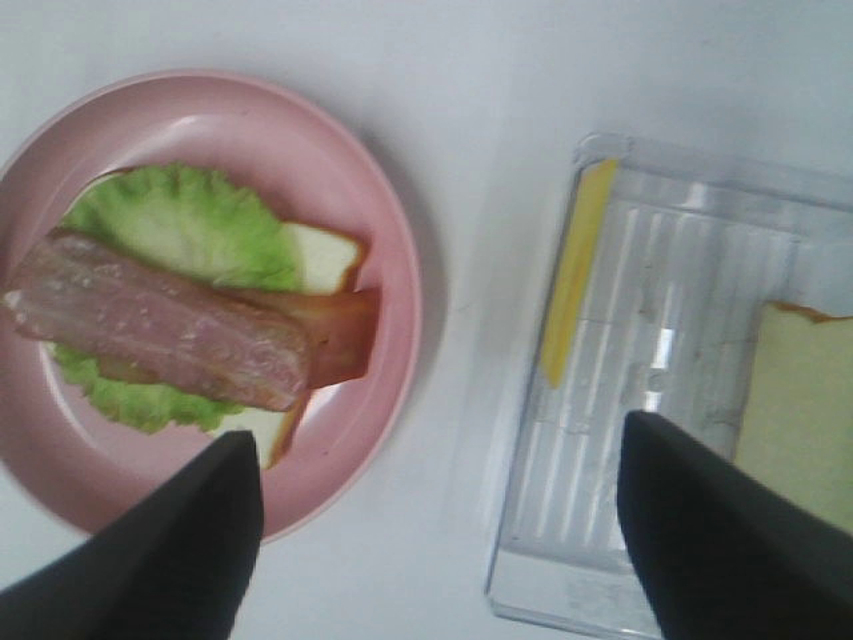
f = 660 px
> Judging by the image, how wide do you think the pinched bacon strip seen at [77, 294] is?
4.3 cm
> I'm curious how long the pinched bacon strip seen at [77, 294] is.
13.1 cm
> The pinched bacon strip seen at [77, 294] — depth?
28.8 cm
